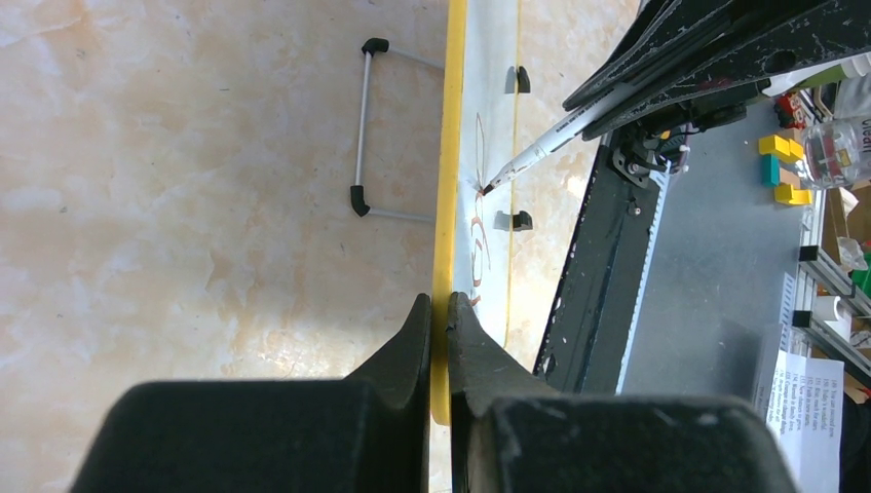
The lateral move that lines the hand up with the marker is 6.3 cm to the right.
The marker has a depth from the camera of 20.2 cm.
